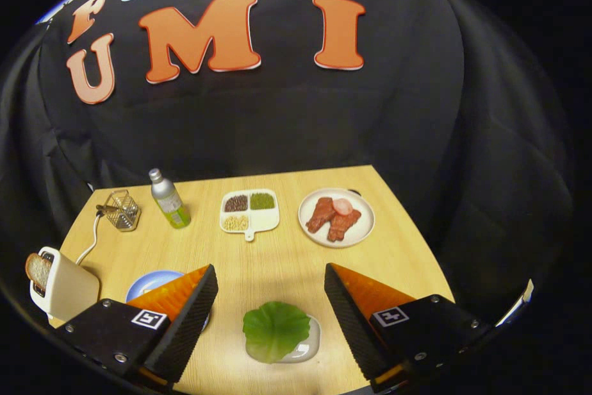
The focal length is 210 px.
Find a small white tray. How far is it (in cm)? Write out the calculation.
Position in the image: (264, 218)
Opposite edges: (220, 215), (279, 215)
Span in the image = 279 - 220 = 59 px
Physical span ≈ 15.9 cm
Distance = focal length * physical span / span in the image = 210 * 15.9 / 59 = 56.6 cm
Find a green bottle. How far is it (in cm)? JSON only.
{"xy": [164, 193], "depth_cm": 44.6}
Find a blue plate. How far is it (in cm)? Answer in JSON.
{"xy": [153, 279], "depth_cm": 36.9}
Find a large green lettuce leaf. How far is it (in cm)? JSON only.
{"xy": [275, 323], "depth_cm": 29.9}
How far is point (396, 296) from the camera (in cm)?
8.2
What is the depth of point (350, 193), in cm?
56.0
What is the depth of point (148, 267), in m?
0.42
